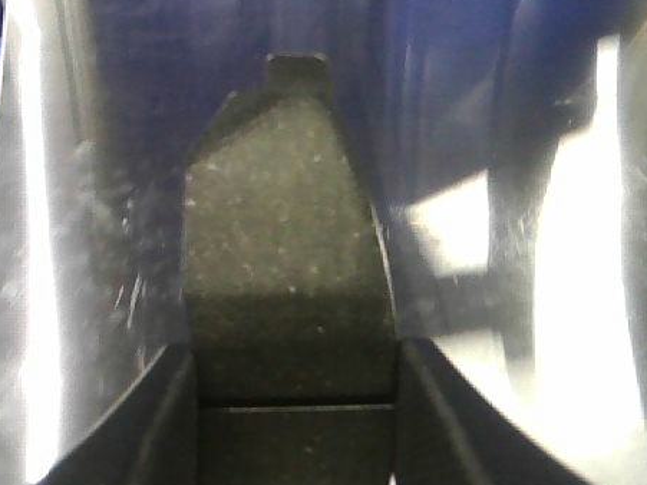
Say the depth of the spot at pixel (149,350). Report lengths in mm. 302mm
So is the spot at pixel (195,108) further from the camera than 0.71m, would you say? No
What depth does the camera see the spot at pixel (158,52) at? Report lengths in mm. 387mm
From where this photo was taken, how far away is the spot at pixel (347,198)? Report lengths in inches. 4.5in
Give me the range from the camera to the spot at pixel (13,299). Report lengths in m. 0.307m
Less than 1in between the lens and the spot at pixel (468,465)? No
